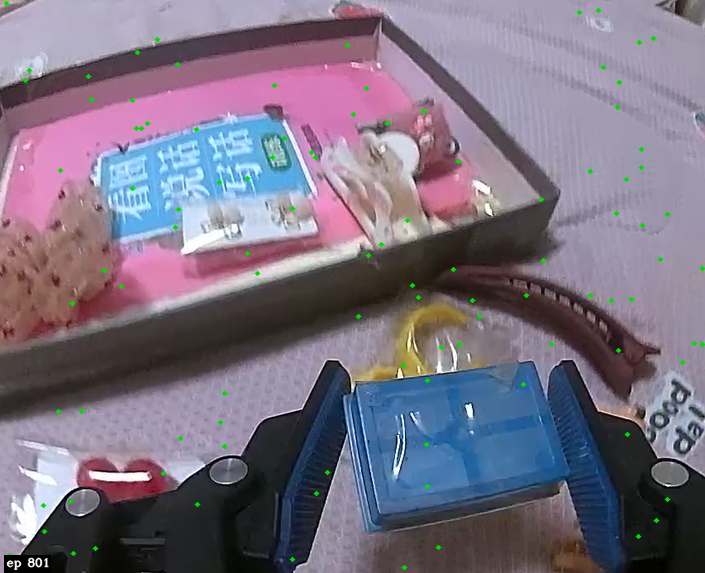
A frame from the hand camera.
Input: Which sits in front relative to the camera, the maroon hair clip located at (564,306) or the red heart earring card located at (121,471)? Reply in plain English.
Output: Between the maroon hair clip located at (564,306) and the red heart earring card located at (121,471), the one more in the foreground is the red heart earring card.
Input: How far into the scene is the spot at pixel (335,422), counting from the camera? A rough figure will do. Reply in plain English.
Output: Looking through the camera, the spot at pixel (335,422) is about 4 inches away.
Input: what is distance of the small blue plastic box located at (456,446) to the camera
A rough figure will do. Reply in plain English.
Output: The small blue plastic box located at (456,446) sits 4 inches from the camera.
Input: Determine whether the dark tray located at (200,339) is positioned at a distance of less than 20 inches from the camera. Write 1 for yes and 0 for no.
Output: 1
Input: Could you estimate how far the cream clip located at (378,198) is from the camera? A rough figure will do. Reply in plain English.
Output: From the lens, the cream clip located at (378,198) is about 9 inches away.
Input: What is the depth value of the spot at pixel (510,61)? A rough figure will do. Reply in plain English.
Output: The estimated depth of the spot at pixel (510,61) from the camera is 15 inches.
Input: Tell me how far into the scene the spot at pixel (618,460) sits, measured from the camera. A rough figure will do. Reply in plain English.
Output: Looking through the camera, the spot at pixel (618,460) is about 3 inches away.
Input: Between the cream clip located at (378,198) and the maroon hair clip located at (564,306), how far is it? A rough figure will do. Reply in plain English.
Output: Going straight from the maroon hair clip located at (564,306) to the cream clip located at (378,198) covers 4 inches.
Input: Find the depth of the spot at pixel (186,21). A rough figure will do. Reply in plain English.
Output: As far as I can tell, the spot at pixel (186,21) is 16 inches from the camera.
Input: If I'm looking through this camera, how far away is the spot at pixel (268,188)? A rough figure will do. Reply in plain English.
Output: As far as I can tell, the spot at pixel (268,188) is 11 inches from the camera.
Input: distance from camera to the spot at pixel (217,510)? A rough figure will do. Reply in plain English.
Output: The photo places the spot at pixel (217,510) at a depth of 3 inches.
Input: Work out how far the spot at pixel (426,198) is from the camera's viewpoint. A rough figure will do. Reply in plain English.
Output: The distance from the camera to the spot at pixel (426,198) is 11 inches.
